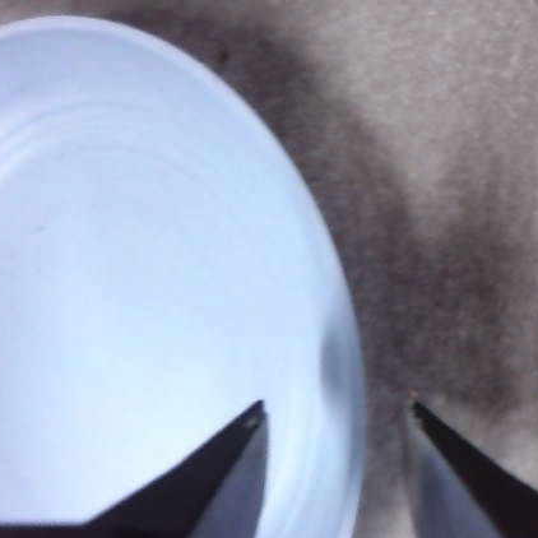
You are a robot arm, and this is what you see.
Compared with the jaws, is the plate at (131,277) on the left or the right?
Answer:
For the plate at (131,277), it's left.
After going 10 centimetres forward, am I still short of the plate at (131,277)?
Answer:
No
